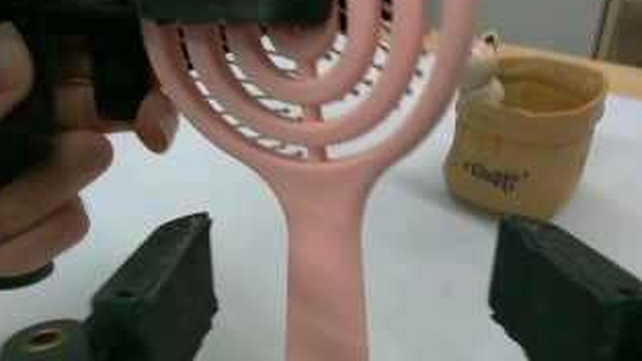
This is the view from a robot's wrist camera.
**what is distance of the pink hairbrush seen at [253, 68] to the camera
Report lengths in mm. Don't use digits.**
one hundred one millimetres

**Tell me the width of the small tan basket seen at [513, 169] in the real world. Report lengths in mm. Don't use digits.**
seventy-three millimetres

**Any idea how far the pink hairbrush seen at [253, 68] is from the small tan basket seen at [513, 169], in mm? Don't use digits.**
one hundred ninety-five millimetres

